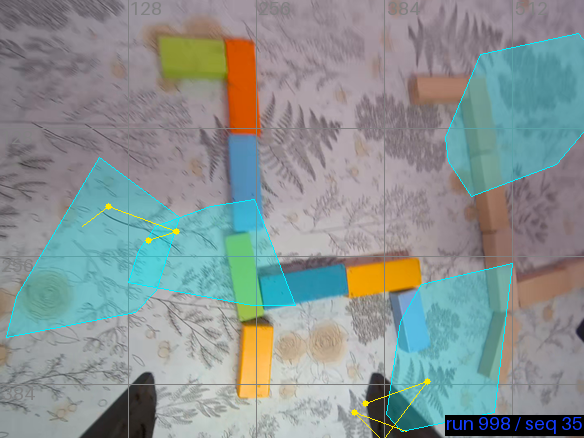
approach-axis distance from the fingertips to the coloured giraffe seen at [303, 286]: 15 centimeters.
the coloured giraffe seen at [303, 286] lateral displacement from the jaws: Right by 4 centimeters.
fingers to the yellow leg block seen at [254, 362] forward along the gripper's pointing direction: 11 centimeters.
